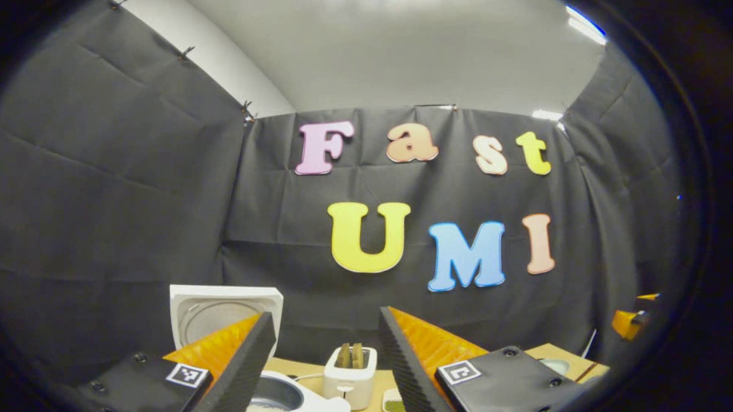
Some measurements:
Of pixel (287, 73) and pixel (312, 345), the one in front from the camera's view is pixel (312, 345).
In this image, the depth of pixel (205, 238) is roughly 92.7 cm.
The segment joining pixel (224, 63) and pixel (516, 135) has a length of 279.5 cm.
The depth of pixel (395, 99) is 301.9 cm.
The distance of pixel (369, 206) from pixel (287, 73) is about 281.4 cm.
As for pixel (516, 135) and pixel (224, 63), the farther away is pixel (224, 63).
